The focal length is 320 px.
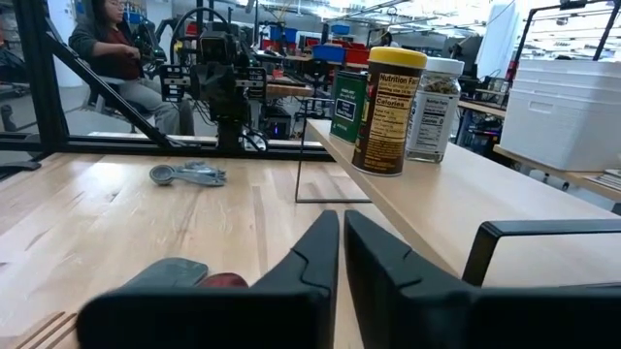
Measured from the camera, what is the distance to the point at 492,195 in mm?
265

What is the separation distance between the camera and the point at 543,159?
1034mm

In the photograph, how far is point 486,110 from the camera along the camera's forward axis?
10.760ft

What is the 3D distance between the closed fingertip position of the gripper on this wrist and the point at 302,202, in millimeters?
445

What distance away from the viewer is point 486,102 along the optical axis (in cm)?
362.7

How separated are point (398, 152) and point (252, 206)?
0.307m

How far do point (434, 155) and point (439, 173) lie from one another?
0.115ft

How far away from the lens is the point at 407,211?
0.717 ft

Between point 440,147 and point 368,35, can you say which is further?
point 368,35

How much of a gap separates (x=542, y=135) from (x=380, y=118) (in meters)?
1.033

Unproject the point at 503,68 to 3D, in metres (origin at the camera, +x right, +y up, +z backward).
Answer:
(2.241, 1.238, -3.637)

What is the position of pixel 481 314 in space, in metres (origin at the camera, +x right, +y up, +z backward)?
(0.020, -0.017, -0.037)

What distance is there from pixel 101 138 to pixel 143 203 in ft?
1.066

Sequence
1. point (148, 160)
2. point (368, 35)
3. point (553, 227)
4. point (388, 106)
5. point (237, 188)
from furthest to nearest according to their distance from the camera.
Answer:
point (368, 35), point (148, 160), point (237, 188), point (388, 106), point (553, 227)

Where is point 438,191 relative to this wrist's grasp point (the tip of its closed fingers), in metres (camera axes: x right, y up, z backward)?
(0.095, 0.005, -0.151)

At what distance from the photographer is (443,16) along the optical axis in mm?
4144

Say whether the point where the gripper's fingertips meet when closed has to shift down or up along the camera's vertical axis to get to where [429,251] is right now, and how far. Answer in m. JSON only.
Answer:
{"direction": "down", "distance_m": 0.025}

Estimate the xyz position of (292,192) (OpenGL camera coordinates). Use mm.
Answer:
(-32, -32, -588)

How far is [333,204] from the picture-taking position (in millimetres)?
561

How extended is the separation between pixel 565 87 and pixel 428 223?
105.8 cm

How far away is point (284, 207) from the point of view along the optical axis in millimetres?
525

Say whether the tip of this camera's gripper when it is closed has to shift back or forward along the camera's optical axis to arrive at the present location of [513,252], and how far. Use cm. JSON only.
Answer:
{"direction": "forward", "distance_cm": 7.1}

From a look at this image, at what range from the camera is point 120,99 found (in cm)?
64.4

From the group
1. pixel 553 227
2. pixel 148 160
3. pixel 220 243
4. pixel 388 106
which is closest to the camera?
pixel 553 227

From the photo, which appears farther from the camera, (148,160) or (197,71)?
(148,160)

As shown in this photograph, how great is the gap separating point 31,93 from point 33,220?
341 mm

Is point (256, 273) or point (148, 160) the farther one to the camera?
point (148, 160)
